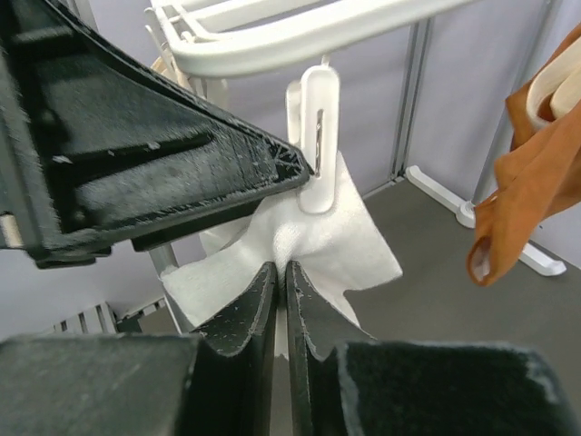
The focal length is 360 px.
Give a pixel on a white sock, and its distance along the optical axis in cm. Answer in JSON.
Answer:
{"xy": [309, 242], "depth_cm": 14.8}

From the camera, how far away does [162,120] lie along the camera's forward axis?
113 millimetres

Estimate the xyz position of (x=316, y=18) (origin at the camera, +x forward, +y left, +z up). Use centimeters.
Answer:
(12.7, -0.9, 7.3)

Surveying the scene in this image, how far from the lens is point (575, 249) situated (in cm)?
62.3

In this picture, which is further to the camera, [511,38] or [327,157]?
[511,38]

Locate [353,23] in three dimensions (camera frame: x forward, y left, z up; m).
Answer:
(0.130, -0.023, 0.073)

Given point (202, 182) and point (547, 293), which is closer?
point (202, 182)

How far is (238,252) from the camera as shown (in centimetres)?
15.0

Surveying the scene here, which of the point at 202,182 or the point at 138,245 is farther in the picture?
the point at 138,245

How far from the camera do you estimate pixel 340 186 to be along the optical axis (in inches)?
5.96

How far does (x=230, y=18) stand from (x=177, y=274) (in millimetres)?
147

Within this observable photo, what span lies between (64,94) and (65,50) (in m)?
0.013

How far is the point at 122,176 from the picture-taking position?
109 millimetres

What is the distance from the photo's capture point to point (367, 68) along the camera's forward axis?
668mm

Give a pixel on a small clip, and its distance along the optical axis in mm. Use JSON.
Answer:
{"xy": [317, 137], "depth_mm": 134}

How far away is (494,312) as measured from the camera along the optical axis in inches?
22.85

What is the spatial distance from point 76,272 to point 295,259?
57.0 centimetres

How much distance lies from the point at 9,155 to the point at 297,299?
0.272 ft

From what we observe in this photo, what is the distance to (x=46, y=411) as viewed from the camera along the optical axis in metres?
0.030
